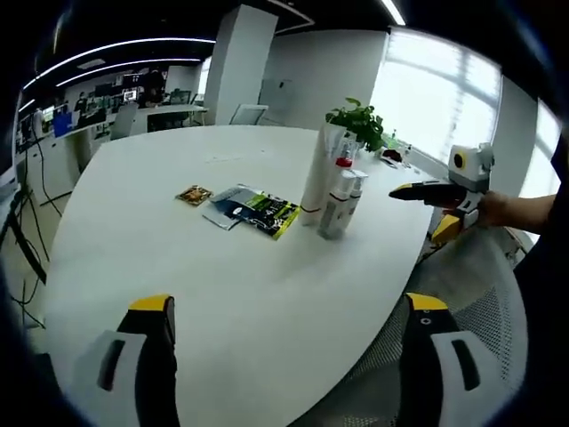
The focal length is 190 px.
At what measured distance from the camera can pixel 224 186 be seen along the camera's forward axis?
16.56 inches

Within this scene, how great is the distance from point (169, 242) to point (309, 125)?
308.6 cm

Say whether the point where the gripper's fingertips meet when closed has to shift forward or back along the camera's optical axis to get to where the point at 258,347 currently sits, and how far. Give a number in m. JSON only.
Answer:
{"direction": "forward", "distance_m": 0.036}

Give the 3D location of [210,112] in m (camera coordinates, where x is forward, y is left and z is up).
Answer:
(2.528, 1.266, 1.622)

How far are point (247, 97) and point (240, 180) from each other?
2.904m

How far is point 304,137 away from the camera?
45.76 inches

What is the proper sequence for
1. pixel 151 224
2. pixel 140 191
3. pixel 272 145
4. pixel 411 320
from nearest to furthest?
1. pixel 411 320
2. pixel 151 224
3. pixel 140 191
4. pixel 272 145

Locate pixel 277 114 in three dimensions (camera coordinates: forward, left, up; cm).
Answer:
(324.8, 21.3, 189.3)

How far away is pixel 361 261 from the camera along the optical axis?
1.002 feet

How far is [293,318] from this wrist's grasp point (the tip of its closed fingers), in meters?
0.105

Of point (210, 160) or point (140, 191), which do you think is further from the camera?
point (210, 160)

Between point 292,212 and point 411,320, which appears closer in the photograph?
point 411,320

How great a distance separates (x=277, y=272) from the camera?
25.3cm

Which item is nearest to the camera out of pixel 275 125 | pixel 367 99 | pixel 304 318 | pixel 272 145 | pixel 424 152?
pixel 304 318

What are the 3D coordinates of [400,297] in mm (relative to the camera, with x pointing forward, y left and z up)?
(254, -188, -142)

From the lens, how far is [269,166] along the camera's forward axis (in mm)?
576

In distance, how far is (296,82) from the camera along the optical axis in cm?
276.0

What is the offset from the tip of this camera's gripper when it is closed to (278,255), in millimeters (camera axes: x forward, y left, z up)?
(157, 13, -14)

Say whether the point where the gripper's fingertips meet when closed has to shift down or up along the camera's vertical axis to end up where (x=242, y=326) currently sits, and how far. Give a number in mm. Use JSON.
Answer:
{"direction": "down", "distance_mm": 74}

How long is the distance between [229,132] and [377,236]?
88.8cm

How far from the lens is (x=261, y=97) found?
3364 mm

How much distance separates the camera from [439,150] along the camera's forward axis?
1700mm

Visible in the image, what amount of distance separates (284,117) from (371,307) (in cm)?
351.9

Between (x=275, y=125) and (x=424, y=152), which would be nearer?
(x=424, y=152)

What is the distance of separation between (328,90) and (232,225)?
9.820 feet

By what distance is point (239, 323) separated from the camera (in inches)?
7.06

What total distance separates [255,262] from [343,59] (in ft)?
10.499
